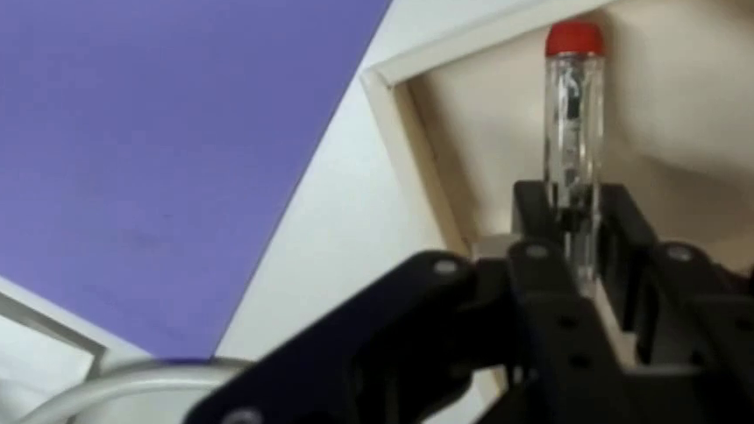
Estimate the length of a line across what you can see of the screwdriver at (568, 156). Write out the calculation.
Actual size ≈ 1.5 cm
Endpoints: (544, 156), (601, 157)
Size in pixels = √((601 − 544)² + (157 − 156)²) = 57 px
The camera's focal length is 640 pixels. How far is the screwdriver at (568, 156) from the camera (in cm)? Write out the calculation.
Depth = focal length × actual size / size in pixels = 640 × 1.5 / 57 = 16.8 cm
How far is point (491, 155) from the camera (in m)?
0.201
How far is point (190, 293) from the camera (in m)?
0.220
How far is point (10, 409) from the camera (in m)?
0.228
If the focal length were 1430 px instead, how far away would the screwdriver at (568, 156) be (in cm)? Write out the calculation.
Depth = focal length × actual size / size in pixels = 1430 × 1.5 / 57 = 37.6 cm
